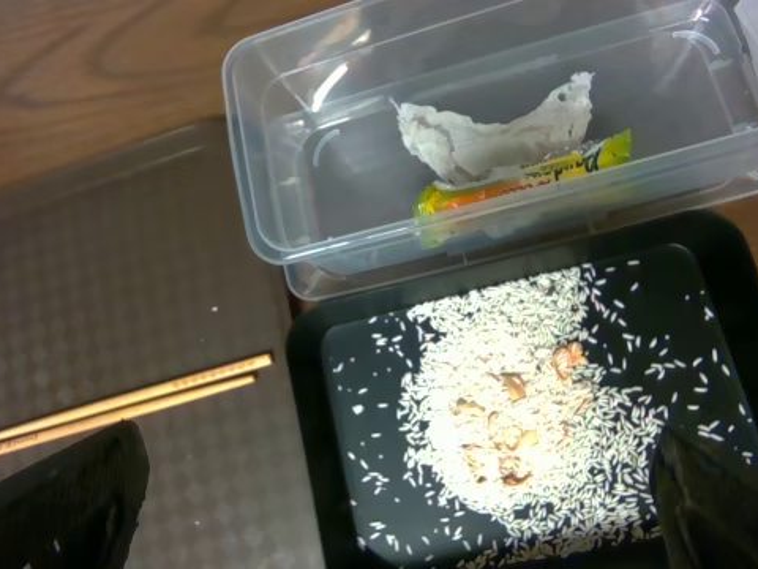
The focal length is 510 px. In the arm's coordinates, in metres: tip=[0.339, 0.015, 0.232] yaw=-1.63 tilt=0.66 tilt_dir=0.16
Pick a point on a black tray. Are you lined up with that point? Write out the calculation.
Black tray: pixel (700, 231)
Going straight down, the gripper lands at: (456, 414)
Gap right in the picture ≈ 0.148 m
Gap up in the picture ≈ 0.109 m
Picture right, in the arm's axes = (cos(yaw), sin(yaw)) = (cos(-1.63), sin(-1.63)) = (-0.059, -0.998)
Picture up, in the arm's axes = (-sin(yaw), cos(yaw)) = (0.998, -0.059)
Move = gap right · picture right + gap up · picture up = 0.148 · (-0.059, -0.998) + 0.109 · (0.998, -0.059) = (0.100, -0.154) m
Target = tip + move = (0.339, 0.015) + (0.100, -0.154) = (0.439, -0.139) m
Distance to move = √(0.100² + (-0.154)²) = 0.184 m
Lined up (within 0.02 m)? 0.184 ≥ 0.02, so no
